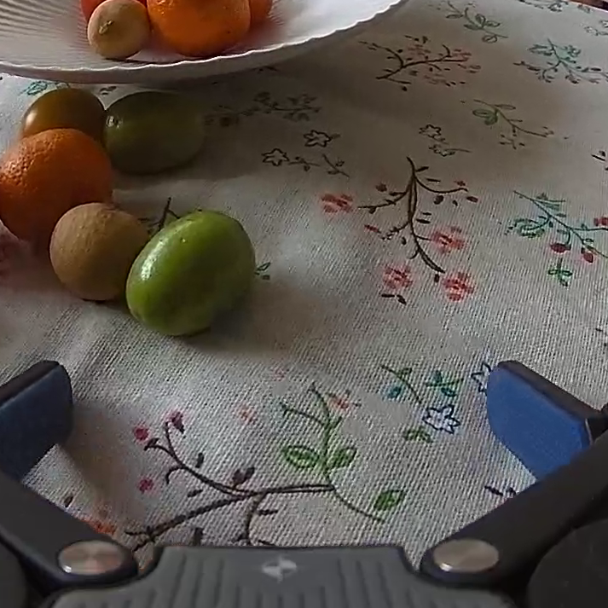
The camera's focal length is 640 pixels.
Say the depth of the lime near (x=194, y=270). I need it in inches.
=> ~5.9 in.
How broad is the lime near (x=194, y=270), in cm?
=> ~3.4 cm.
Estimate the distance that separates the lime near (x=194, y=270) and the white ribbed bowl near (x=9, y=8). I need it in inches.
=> ~7.2 in.
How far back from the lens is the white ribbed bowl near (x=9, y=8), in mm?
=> ~257 mm.
